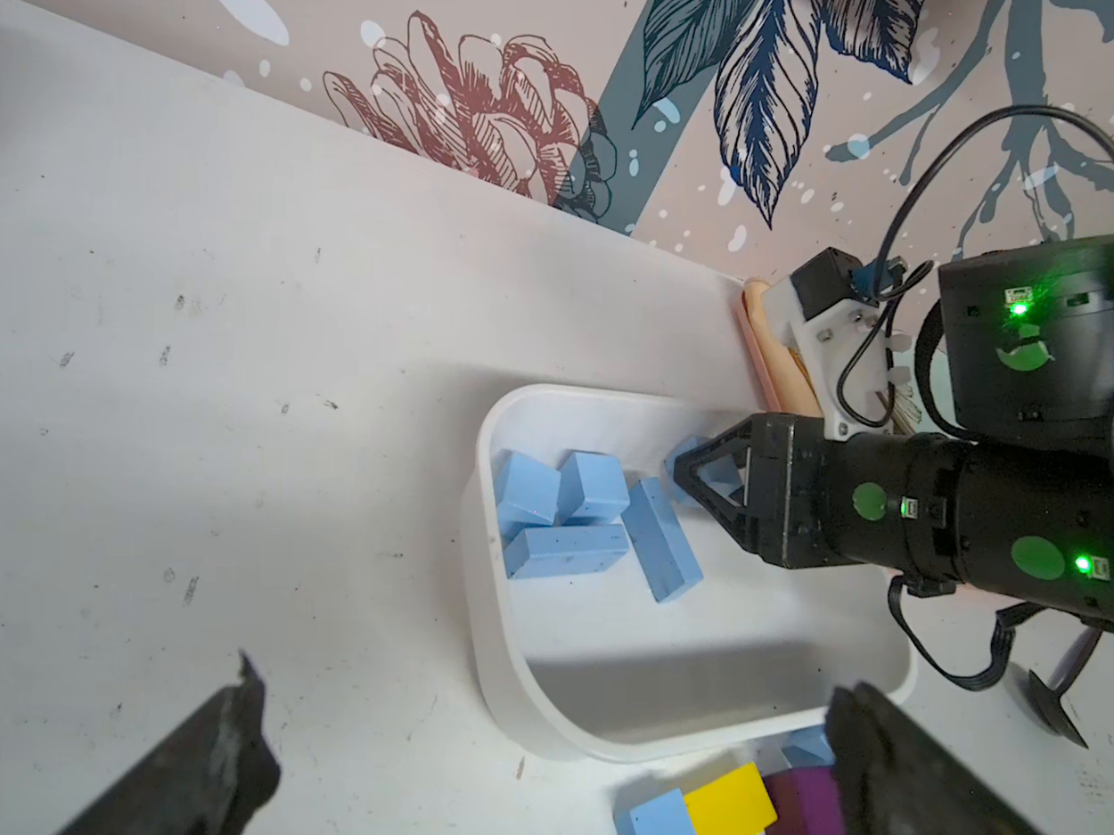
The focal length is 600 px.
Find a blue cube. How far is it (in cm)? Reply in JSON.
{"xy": [524, 485], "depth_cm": 31.4}
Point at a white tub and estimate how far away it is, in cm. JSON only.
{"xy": [619, 678], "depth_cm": 30.6}
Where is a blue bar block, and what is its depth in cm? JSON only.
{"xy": [649, 519], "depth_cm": 34.7}
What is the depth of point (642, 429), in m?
0.36
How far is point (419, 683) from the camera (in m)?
0.27
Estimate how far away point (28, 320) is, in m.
0.29
